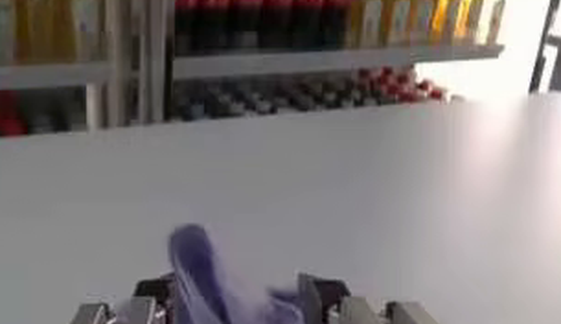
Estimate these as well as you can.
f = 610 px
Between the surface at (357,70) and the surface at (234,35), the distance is 19 inches.
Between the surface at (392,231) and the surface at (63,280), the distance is 10 inches.
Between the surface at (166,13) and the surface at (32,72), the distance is 10 inches.
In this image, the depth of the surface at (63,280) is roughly 14 inches.
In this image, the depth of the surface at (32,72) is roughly 39 inches.
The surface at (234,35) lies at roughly 48 inches from the camera.
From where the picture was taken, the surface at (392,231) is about 19 inches away.
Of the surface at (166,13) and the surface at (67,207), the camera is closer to the surface at (67,207).
